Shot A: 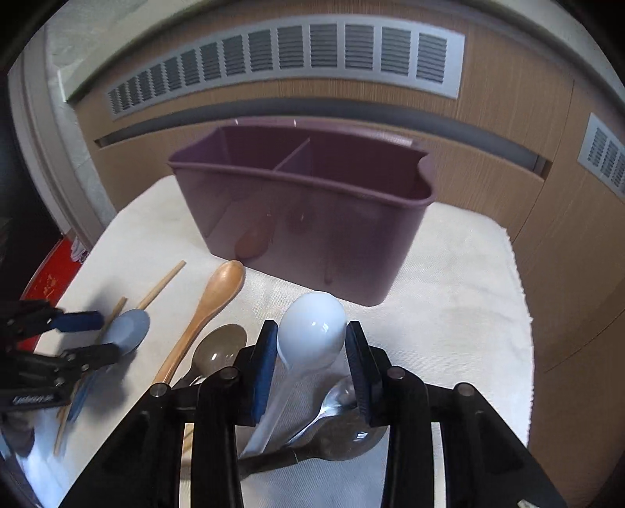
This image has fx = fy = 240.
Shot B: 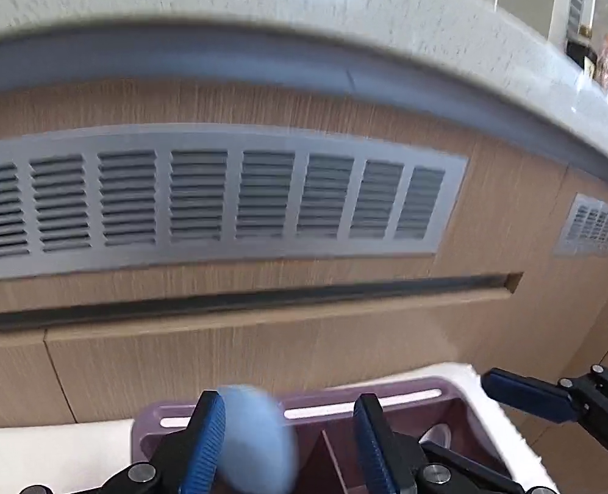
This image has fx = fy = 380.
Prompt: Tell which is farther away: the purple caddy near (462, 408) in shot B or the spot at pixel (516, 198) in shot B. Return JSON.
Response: {"result": "spot at pixel (516, 198) in shot B"}

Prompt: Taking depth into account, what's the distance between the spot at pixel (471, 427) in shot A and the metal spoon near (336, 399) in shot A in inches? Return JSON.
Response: {"result_in": 3.1}

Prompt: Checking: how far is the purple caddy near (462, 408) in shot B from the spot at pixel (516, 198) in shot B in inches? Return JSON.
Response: {"result_in": 7.7}

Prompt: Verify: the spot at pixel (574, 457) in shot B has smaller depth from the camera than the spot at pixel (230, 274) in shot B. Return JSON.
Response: {"result": false}

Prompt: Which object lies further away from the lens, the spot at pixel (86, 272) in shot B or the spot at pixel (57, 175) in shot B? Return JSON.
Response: {"result": "spot at pixel (86, 272) in shot B"}

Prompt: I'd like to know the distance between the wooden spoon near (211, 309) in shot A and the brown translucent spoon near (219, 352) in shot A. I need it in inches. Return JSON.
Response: {"result_in": 1.6}

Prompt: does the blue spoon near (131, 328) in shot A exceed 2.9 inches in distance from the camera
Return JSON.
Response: {"result": true}

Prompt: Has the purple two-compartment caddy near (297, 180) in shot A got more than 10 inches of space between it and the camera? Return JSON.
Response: {"result": false}

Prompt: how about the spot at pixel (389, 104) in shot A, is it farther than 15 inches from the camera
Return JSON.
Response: {"result": false}

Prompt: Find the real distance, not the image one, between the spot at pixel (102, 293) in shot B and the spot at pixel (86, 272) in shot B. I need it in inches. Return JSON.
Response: {"result_in": 0.7}

